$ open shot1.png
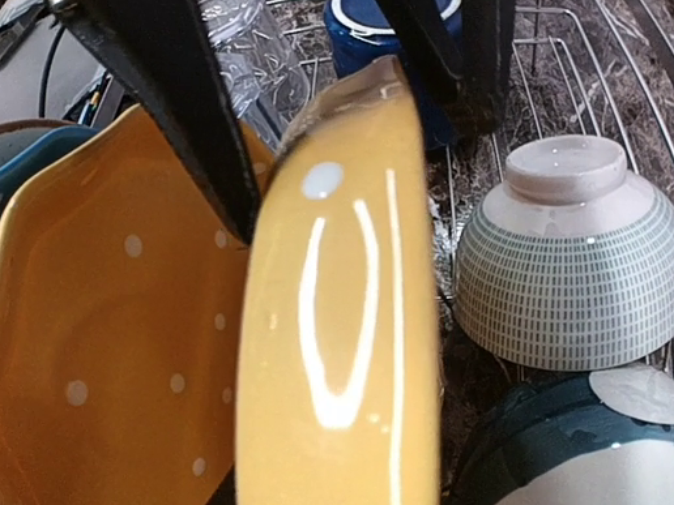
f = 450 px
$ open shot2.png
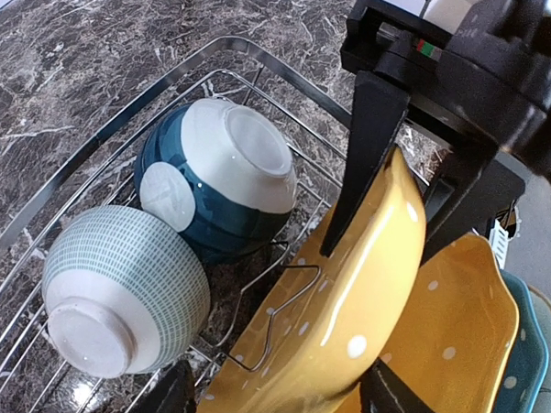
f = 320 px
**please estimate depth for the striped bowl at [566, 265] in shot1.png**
13.4 cm

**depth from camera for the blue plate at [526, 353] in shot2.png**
11.8 cm

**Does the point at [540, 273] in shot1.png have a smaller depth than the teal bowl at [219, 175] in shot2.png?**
Yep

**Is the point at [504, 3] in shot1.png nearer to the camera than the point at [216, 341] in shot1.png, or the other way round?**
The point at [504, 3] in shot1.png

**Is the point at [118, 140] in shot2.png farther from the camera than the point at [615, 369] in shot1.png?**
Yep

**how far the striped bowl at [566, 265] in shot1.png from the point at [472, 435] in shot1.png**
7.2 cm

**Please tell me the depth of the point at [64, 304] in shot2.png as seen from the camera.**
12.1 cm

